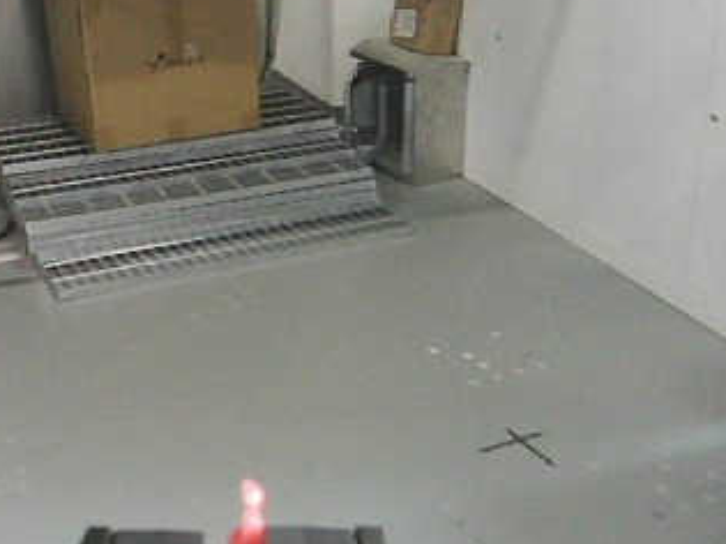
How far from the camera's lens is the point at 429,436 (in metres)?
2.098

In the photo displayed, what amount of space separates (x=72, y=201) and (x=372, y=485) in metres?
1.268

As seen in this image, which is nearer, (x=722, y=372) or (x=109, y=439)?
(x=109, y=439)

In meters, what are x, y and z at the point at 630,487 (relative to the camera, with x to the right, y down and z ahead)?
(0.444, 0.363, 1.960)

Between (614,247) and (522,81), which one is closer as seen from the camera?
(614,247)

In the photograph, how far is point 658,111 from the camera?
2575mm

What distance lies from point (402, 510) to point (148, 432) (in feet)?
1.694

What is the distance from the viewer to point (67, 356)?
2366 millimetres

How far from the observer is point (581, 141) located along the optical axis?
2.851m

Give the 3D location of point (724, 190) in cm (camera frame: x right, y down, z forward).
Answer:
(72.6, -16.3, 242.0)

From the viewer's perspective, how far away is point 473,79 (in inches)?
129.46

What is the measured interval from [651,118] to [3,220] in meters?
1.662

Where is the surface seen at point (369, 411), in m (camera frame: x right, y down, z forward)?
(0.013, 0.267, 2.174)

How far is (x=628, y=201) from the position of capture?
2722 mm

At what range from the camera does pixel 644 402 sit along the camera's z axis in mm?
2225

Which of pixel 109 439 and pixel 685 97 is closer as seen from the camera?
pixel 109 439

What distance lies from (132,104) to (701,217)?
4.636 ft

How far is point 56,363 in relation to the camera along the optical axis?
233.2 cm

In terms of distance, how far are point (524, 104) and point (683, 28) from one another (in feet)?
2.154

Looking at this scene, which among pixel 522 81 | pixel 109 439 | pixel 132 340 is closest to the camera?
pixel 109 439

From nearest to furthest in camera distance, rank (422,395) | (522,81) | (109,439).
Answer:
(109,439) < (422,395) < (522,81)

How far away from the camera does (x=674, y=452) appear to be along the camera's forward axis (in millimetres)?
2062

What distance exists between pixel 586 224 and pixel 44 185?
1.371 metres
